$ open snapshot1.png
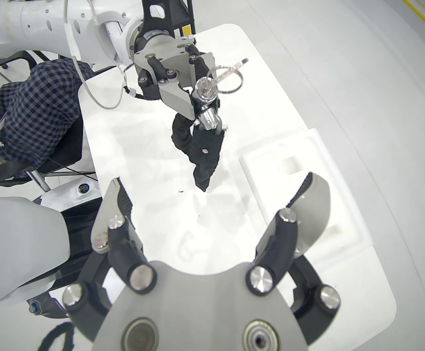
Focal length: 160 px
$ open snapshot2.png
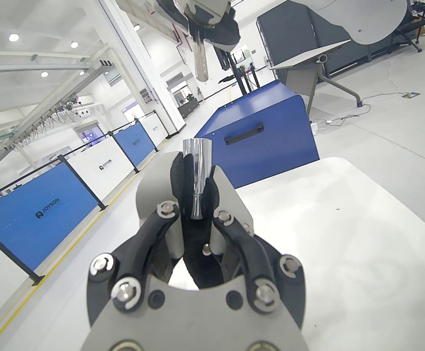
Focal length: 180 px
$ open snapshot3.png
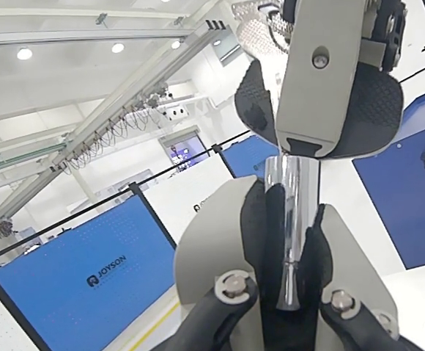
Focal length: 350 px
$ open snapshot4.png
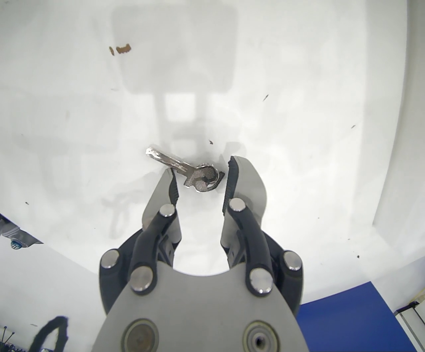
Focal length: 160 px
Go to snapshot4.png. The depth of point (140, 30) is 8.5 cm.
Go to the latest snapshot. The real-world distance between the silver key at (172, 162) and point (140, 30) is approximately 8.6 cm.
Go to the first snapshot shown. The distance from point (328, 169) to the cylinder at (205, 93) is 39.4 cm.
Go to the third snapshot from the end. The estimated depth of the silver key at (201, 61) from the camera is 9.7 cm.
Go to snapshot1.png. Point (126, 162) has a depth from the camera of 44.9 cm.
